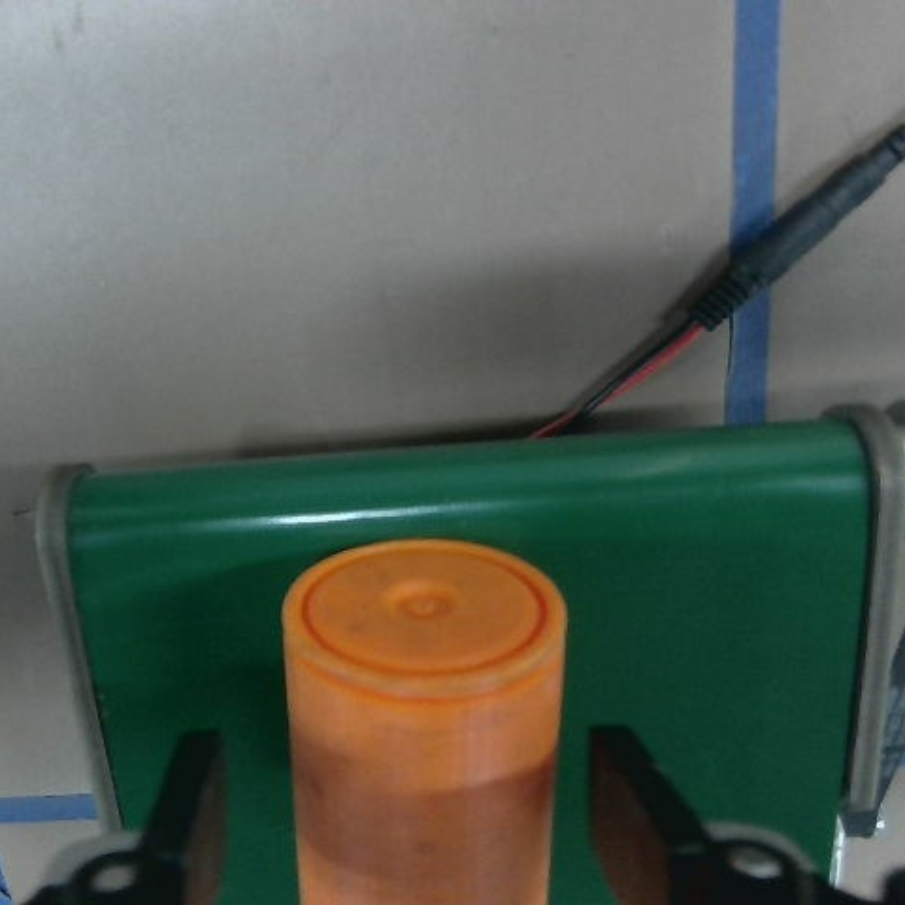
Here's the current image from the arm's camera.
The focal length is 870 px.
Prompt: Is the printed orange cylinder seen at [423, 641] positioned less than 9 centimeters from the arm's fingertips? (yes/no)
Response: yes

